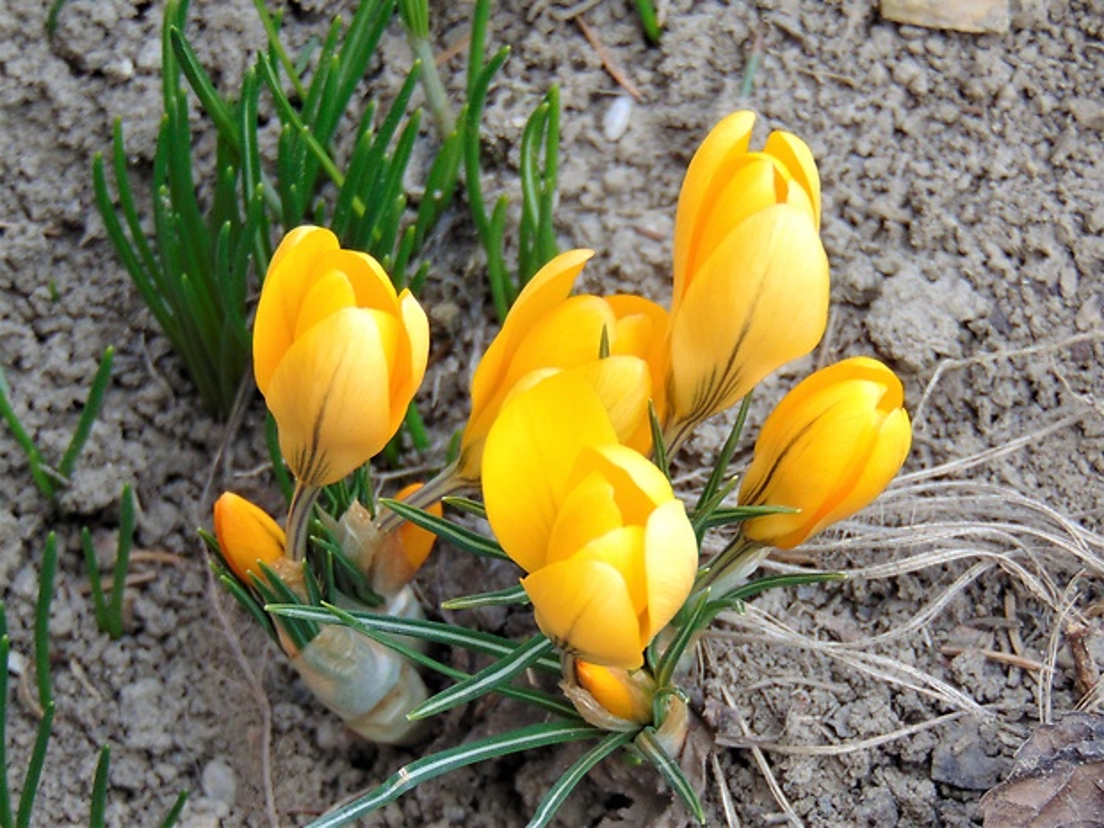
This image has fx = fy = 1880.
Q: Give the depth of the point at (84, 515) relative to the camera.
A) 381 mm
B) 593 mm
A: A
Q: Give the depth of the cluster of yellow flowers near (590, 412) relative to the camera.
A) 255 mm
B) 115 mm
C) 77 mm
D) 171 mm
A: A
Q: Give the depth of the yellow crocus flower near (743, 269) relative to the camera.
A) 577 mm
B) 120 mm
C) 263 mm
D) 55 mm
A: C
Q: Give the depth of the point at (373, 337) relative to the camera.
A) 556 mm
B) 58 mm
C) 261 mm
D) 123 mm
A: C
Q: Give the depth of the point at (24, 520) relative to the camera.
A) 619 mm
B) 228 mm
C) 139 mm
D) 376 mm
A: D
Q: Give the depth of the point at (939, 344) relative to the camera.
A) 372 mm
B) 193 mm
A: A
